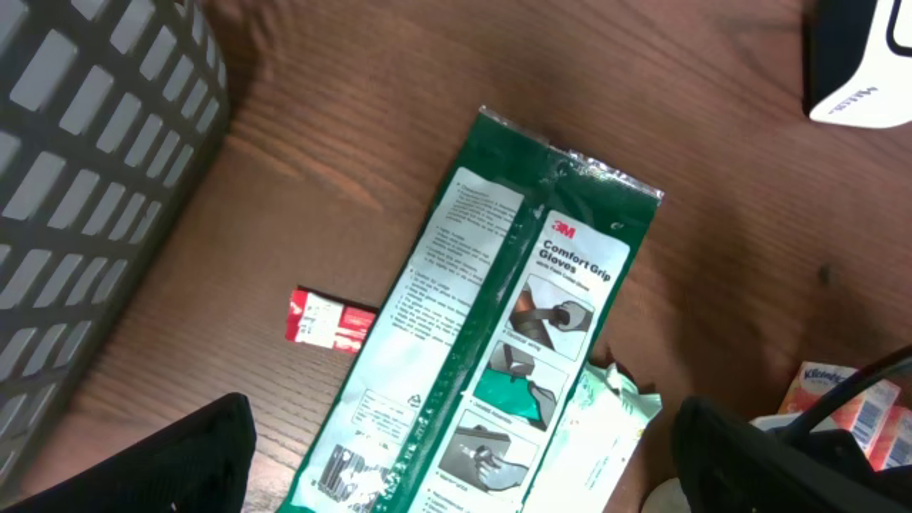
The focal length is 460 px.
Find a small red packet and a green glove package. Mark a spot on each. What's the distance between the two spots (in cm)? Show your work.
Small red packet: pixel (331, 322), depth ~ 30.4 cm
Green glove package: pixel (432, 443), depth ~ 28.3 cm
Difference across the image ~ 9.8 cm
Depth difference = 30.4 - 28.3 = 2.1 cm
Straight-line distance = sqrt(difference across the image**2 + depth difference**2) = sqrt(9.8**2 + 2.1**2) = 10.0 cm
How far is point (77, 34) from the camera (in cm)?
15.0
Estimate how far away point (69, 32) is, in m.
0.146
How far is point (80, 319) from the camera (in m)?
0.234
